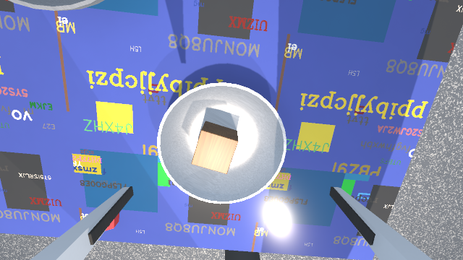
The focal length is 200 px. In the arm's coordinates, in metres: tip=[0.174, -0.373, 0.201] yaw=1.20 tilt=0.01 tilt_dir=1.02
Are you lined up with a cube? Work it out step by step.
Cube: at (215, 147)
Going straight down, the gripper lands at: (230, 126)
Offset right in the image ≈ -0.015 m
Offset up in the image ≈ -0.012 m
Image right, in the arm's axes = (cos(yaw), sin(yaw)) = (cos(1.20), sin(1.20)) = (0.362, 0.932)
Image up, in the arm's axes = (-sin(yaw), cos(yaw)) = (-0.932, 0.362)
Move = offset right × image right + offset up × image up = -0.015 × (0.362, 0.932) + (-0.012) × (-0.932, 0.362) = (0.006, -0.018) m
New position = tip + move = (0.174, -0.373) + (0.006, -0.018) = (0.180, -0.391) m
Length of the move = √(0.006² + (-0.018)²) = 0.019 m
Lined up (within 0.02 m)? 0.019 < 0.02, so yes
